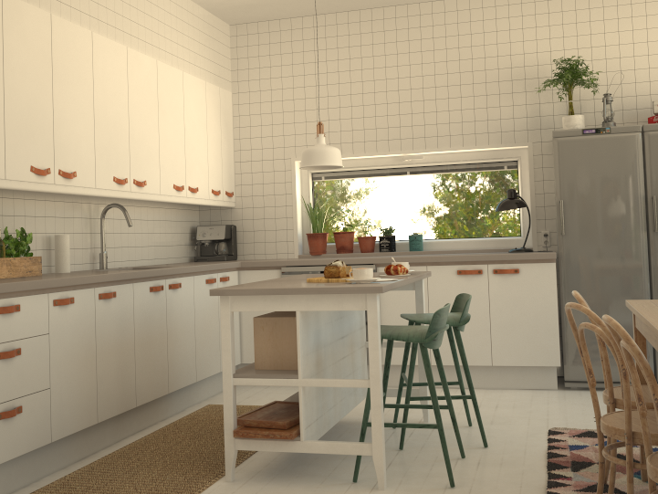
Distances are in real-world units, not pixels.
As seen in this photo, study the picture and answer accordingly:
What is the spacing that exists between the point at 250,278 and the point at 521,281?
197 centimetres

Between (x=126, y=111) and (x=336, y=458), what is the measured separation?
247 cm

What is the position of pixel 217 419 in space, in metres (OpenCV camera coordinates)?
(-0.67, 1.04, 4.94)

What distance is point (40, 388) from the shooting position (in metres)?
3.72

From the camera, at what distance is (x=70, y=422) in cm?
395

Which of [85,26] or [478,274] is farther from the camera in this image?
[478,274]

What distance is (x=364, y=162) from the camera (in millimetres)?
6544

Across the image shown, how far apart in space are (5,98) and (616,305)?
3967 millimetres

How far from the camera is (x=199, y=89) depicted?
6.04 m

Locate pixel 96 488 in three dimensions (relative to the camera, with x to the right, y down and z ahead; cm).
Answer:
(-103, 106, 360)

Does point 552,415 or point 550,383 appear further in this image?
point 550,383

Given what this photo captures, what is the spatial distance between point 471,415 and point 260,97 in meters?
3.17

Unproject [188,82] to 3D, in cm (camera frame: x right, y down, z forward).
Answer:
(-103, -120, 586)

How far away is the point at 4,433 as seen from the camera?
3.47 m

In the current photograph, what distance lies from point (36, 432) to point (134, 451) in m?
0.67

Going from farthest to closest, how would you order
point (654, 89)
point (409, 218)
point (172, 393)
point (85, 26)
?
point (409, 218) → point (654, 89) → point (172, 393) → point (85, 26)

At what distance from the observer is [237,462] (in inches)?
157

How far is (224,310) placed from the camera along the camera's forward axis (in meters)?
3.66

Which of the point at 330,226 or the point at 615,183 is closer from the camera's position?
the point at 615,183

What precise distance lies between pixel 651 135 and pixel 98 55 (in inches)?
140

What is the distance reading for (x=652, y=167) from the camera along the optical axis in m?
5.36

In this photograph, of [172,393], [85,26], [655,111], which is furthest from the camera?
[655,111]

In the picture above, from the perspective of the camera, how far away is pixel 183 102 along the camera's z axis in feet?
18.9
